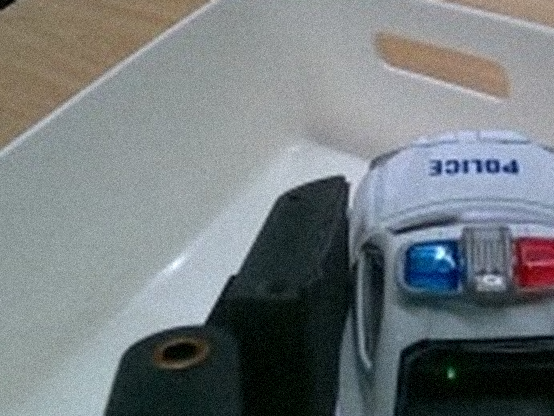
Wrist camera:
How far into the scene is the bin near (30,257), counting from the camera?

approx. 12.0 inches

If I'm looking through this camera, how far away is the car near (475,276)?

approx. 2.9 inches

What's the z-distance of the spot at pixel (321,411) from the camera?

approx. 3.1 inches

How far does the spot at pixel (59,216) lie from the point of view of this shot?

approx. 12.1 inches

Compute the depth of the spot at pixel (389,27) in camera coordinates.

approx. 11.9 inches

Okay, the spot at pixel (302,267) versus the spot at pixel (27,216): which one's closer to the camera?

the spot at pixel (302,267)

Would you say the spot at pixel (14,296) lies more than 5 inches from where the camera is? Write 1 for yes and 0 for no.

1

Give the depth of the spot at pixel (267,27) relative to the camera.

approx. 13.4 inches

